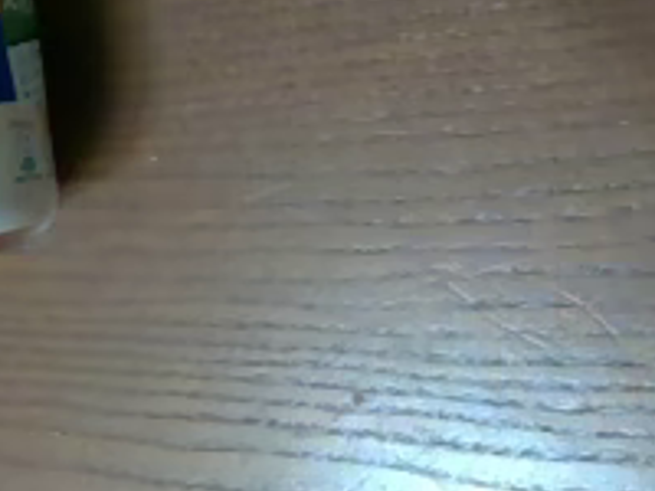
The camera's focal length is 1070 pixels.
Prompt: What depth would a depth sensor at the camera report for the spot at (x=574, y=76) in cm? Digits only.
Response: 19.3

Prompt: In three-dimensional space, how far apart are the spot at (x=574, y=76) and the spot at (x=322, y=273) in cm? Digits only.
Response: 6.3

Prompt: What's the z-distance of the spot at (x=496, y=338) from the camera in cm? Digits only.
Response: 20.7

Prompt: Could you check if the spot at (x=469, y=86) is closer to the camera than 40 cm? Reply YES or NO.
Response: YES

